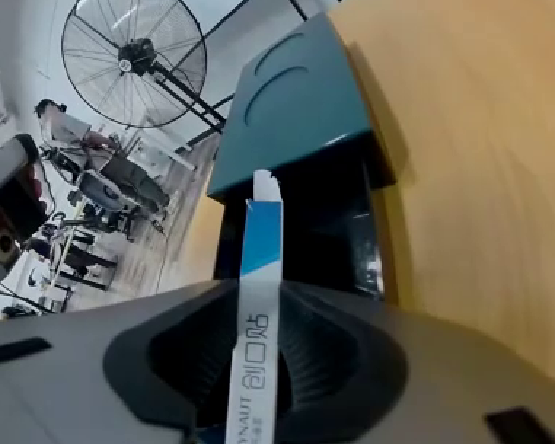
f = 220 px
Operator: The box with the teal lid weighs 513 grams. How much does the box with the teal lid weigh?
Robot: The box with the teal lid weighs 513 grams.
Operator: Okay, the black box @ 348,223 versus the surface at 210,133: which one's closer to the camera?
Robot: The black box @ 348,223
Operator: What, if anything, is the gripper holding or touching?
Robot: It is holding a narrow white and blue packet with printed writing on it.
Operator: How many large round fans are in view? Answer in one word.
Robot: One
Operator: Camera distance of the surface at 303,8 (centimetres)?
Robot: 96.2cm
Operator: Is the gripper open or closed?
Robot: The gripper is closed.
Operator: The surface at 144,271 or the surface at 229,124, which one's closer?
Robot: The surface at 229,124
